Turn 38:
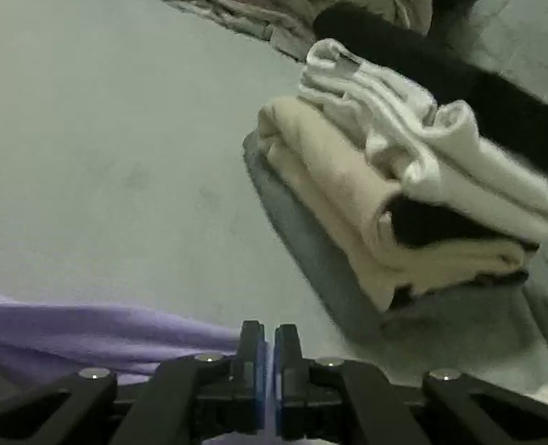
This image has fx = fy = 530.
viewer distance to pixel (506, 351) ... 34.3 centimetres
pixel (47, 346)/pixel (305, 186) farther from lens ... pixel (305, 186)
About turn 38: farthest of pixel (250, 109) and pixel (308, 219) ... pixel (250, 109)
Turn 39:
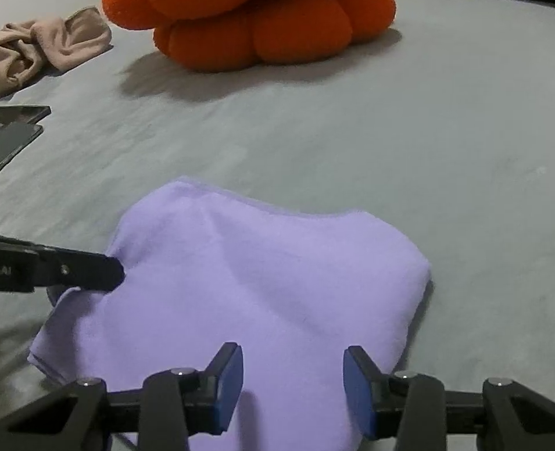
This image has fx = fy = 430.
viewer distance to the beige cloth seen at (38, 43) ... 76.1 centimetres
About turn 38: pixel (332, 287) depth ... 32.6 centimetres
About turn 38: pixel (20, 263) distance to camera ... 24.5 centimetres
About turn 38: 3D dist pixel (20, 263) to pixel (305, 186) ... 19.3 centimetres
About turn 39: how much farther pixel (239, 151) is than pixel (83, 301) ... 17.5 centimetres
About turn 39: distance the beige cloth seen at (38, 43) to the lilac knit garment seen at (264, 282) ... 87.1 centimetres
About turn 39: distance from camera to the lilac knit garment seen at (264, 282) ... 19.2 centimetres
